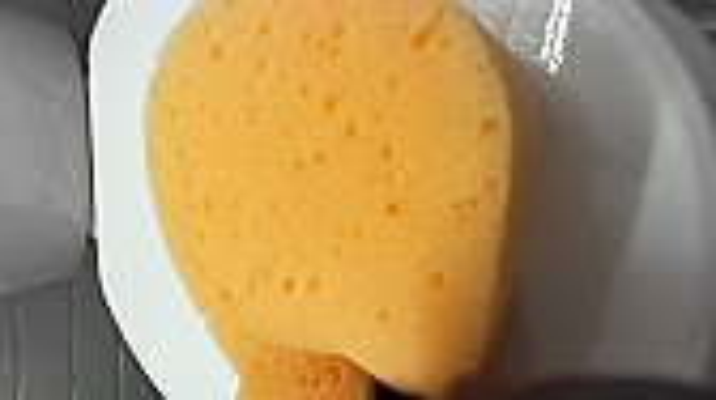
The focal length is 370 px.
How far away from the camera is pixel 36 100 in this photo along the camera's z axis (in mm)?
422

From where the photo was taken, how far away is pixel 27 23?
0.437 metres

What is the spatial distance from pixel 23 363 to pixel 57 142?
1.515ft

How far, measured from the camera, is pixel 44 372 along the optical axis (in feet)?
2.201

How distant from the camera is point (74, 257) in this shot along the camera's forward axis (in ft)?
1.656

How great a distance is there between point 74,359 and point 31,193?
43.9 cm

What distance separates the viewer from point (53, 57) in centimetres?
44.1

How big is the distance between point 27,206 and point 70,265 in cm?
11.5

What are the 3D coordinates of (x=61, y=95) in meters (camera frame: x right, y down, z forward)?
(-0.342, -0.129, 0.442)

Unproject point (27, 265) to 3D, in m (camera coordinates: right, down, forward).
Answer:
(-0.402, 0.079, 0.464)

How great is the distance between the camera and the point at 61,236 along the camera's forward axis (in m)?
0.471

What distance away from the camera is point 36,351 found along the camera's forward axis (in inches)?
25.69

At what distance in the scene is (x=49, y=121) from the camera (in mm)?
432

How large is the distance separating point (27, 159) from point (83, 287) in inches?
14.10

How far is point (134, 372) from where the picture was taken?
802 mm

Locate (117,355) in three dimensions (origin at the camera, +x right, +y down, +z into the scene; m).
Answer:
(-0.476, 0.314, 0.763)
